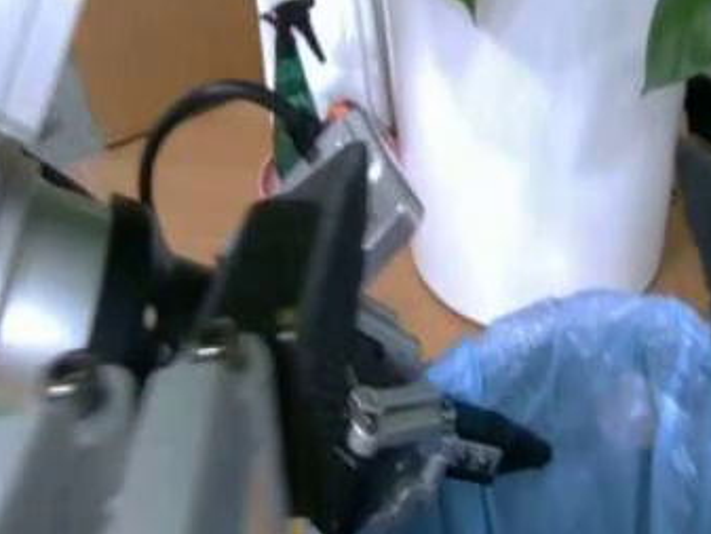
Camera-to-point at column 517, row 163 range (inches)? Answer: 26.4
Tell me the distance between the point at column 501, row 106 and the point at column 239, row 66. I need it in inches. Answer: 26.1
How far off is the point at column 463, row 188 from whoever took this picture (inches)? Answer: 28.5
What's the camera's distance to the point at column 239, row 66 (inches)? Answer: 47.2
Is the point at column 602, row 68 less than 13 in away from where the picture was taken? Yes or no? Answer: No
